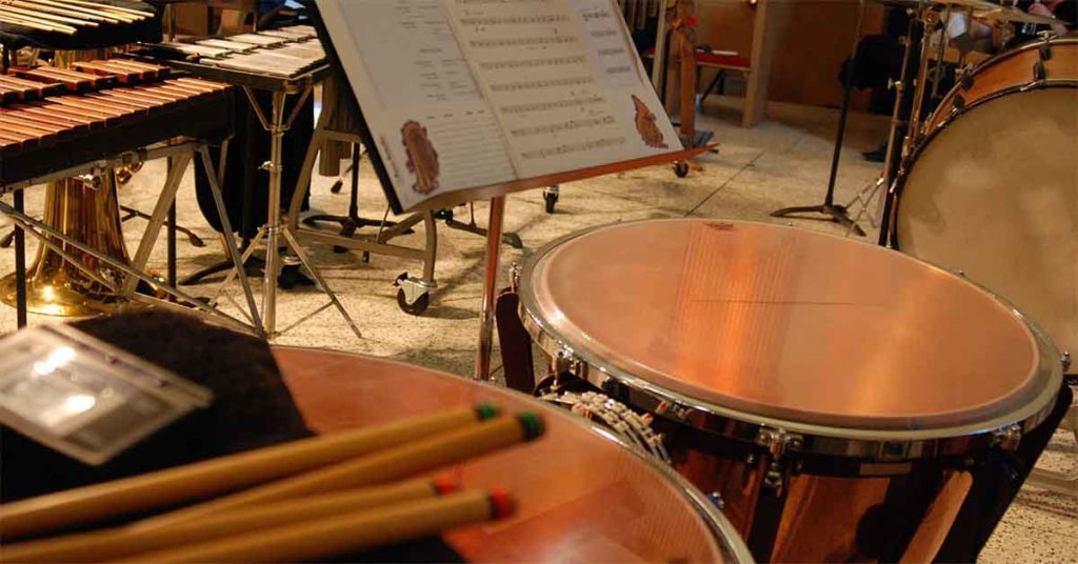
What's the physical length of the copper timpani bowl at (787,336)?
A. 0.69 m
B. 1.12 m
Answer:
A. 0.69 m
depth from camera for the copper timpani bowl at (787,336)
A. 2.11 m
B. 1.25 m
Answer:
A. 2.11 m
